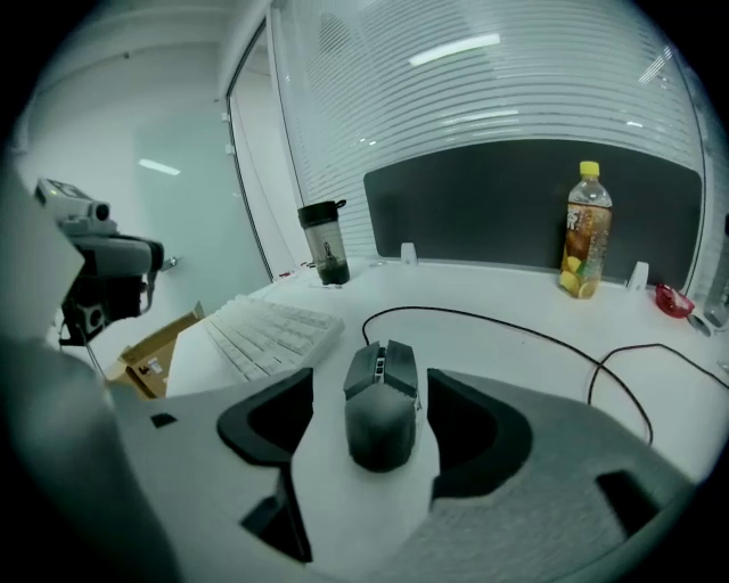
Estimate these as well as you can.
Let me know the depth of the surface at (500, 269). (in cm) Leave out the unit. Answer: 31.1
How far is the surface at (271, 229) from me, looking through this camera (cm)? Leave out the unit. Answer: 149.1
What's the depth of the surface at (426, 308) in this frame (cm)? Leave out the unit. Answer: 25.8
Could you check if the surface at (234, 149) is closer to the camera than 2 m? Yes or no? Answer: yes
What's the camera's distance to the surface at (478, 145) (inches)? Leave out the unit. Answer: 9.1
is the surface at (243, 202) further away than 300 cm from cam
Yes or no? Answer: no
